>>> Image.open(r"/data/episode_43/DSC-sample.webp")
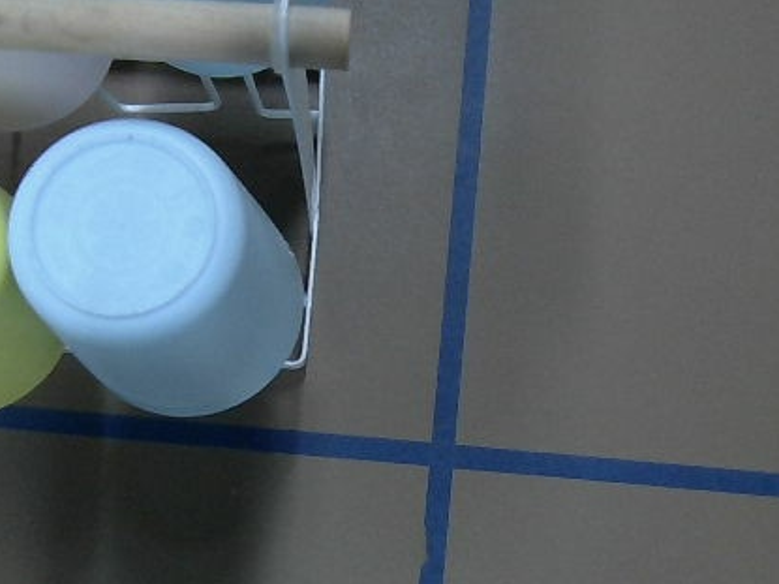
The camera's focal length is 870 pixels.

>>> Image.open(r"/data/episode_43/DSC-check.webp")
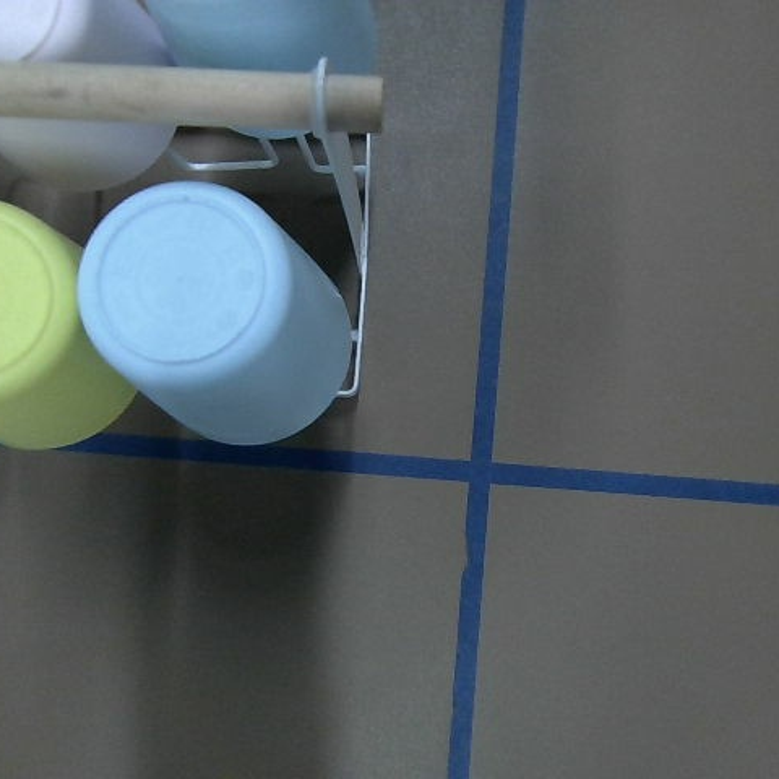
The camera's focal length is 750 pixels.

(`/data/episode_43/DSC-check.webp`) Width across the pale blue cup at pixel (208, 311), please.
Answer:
0.059 m.
